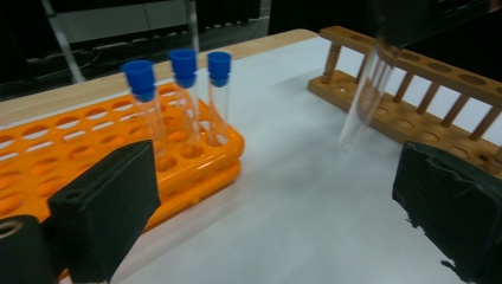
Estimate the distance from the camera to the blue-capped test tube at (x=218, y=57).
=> From the lens, the blue-capped test tube at (x=218, y=57) is about 16.6 cm away.
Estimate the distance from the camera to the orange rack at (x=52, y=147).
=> From the lens, the orange rack at (x=52, y=147) is about 19.3 cm away.
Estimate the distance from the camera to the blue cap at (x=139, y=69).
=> From the lens, the blue cap at (x=139, y=69) is about 13.7 cm away.
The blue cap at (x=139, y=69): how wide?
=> For the blue cap at (x=139, y=69), the width is 1.4 cm.
